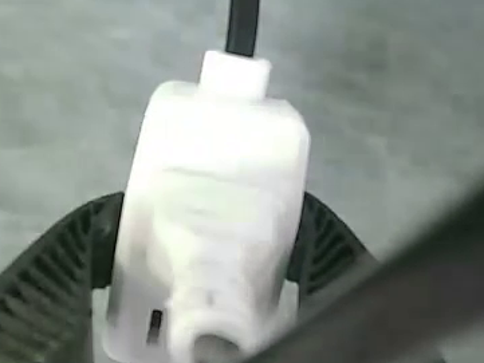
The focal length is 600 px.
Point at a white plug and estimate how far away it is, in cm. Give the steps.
Position in the image: (211, 212)
Opposite edges: (125, 198), (297, 229)
Size in pixels = √((297 - 125)² + (229 - 198)²) = 175 px
True size ≈ 3.3 cm
Depth = focal length · true size / size in pixels = 600 · 3.3 / 175 = 11.3 cm
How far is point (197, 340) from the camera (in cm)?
9.6
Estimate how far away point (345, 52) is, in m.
0.20
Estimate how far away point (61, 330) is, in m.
0.09
